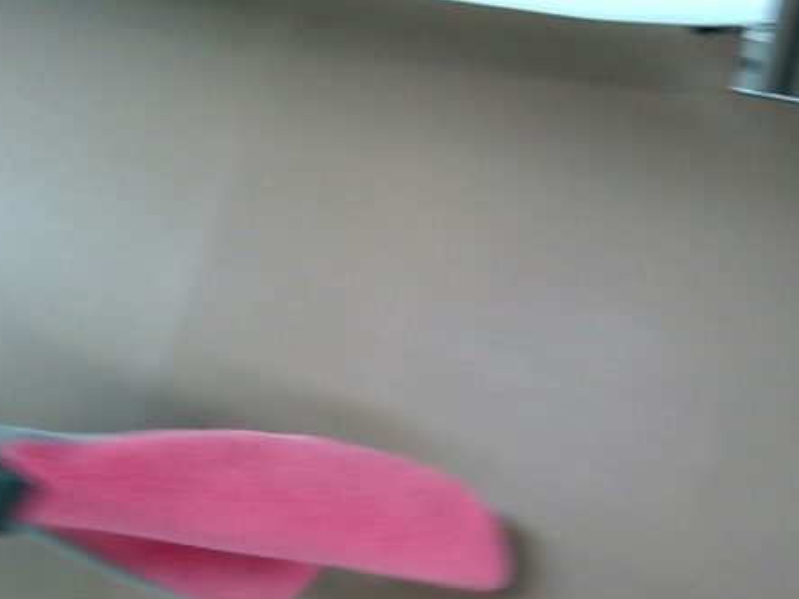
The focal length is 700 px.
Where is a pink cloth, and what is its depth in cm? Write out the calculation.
Location: (228, 519)
Edges: (27, 524), (498, 524)
Apparent span = 498 - 27 = 471 px
Physical span ~ 28.0 cm
Distance from the camera = focal length * physical span / apparent span = 700 * 28.0 / 471 = 41.6 cm
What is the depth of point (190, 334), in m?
0.61
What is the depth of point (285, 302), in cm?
59.1
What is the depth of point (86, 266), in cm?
66.2
